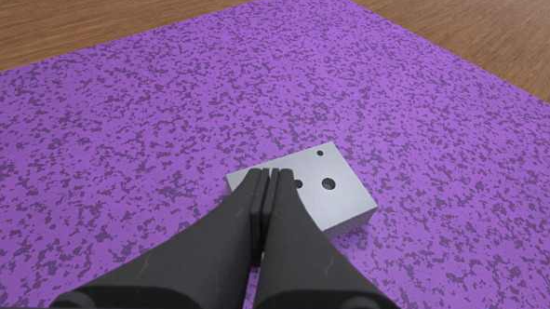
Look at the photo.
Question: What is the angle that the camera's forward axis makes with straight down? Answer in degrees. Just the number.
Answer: 38

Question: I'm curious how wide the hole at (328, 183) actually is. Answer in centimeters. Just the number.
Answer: 1.3

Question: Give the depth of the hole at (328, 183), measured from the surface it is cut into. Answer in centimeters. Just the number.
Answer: 1.0

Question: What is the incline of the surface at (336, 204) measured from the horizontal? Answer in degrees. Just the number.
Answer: 0

